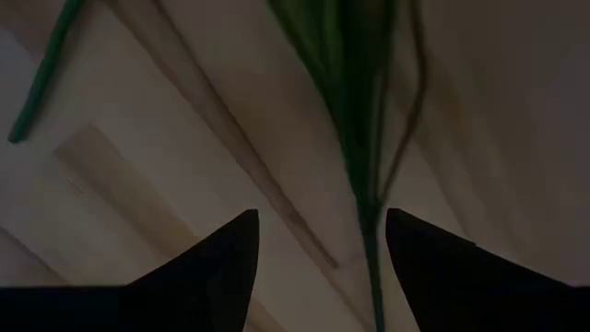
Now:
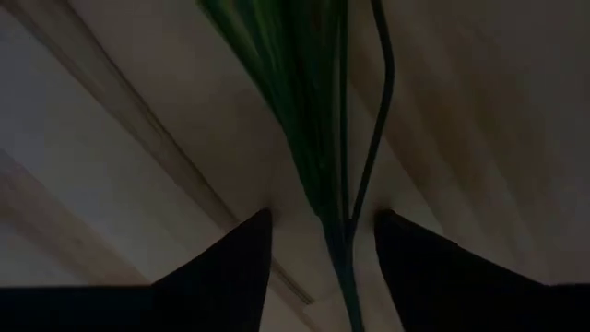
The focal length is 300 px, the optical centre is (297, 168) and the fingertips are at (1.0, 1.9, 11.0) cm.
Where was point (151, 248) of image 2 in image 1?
[203, 210]
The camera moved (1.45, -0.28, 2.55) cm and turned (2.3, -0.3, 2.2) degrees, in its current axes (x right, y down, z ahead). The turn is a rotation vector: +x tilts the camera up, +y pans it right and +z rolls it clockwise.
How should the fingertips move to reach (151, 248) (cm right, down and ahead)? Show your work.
Match in image 1: (203, 210)
Lens distortion: small
With the camera's turn undone = (203, 210) rotated by (-2.3, 0.3, -2.2) degrees = (206, 226)
Shift in x = 206 - 151 = 55 px
Pixels from centre = 206 - 297 = -91 px
Depth = (focal length * move right - pixels from centre * move ahead) / shift = (300 * 1.45 - (-91) * 2.55) / 55 = (435 - (-232.05)) / 55 = 667.05 / 55 = 12.1 cm
Right of the camera = (x - centre x) * depth / focal length = (151 - 297) * 12.1 / 300 = -5.9 cm
Down from the camera = (y - centre y) * depth / focal length = (248 - 168) * 12.1 / 300 = 3.2 cm
Offset = (right, down, depth) - fingertips = (-5.9, 3.2, 12.1) - (1.0, 1.9, 11.0) = (-6.9, 1.3, 1.1) cm
Is that point where the fingertips would close? no
